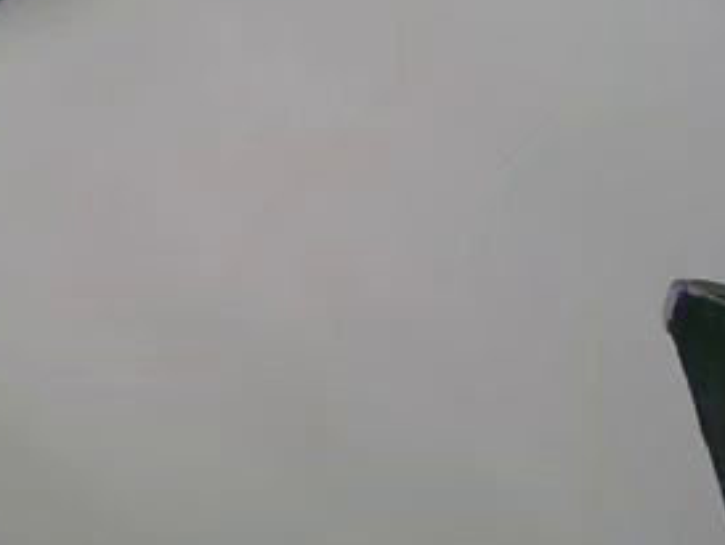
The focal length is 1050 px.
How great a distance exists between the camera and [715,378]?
98 mm

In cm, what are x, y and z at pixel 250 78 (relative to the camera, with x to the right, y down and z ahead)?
(-2.6, -4.5, 23.9)

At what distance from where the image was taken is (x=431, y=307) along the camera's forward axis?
0.707 ft

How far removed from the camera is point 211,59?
0.239 m

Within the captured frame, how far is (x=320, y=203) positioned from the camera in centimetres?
22.3

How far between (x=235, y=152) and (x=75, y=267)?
0.153 feet

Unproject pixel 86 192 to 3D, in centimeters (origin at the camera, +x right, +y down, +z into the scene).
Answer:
(-5.7, -1.6, 20.7)

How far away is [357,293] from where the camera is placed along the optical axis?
0.697 feet

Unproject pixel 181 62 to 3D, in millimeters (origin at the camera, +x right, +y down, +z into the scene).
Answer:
(-42, -49, 236)

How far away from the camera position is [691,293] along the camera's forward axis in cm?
10.3

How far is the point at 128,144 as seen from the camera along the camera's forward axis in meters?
0.217

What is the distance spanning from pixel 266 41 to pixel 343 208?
5.1 centimetres

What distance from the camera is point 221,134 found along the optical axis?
0.743 feet

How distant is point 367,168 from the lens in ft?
0.764
